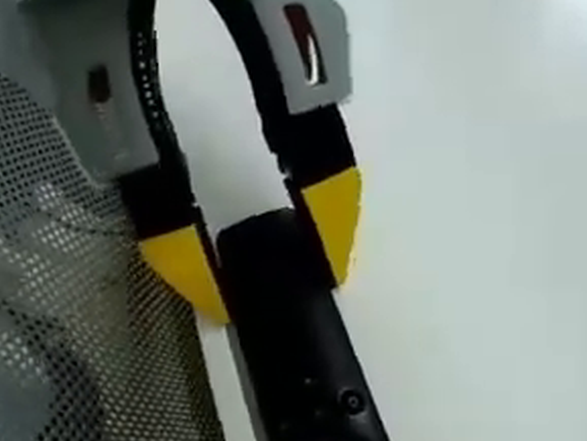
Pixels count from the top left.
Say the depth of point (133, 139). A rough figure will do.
The camera depth at point (133, 139) is 5in.
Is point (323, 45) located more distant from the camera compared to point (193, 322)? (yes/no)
No
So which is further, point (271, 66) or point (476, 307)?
In terms of distance to the camera, between point (271, 66) and point (476, 307) the larger belongs to point (476, 307).
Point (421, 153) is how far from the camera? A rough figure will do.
The camera is separated from point (421, 153) by 8in.
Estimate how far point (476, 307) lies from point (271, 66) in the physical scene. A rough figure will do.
Straight-line distance, point (271, 66) to point (476, 307): 5in.
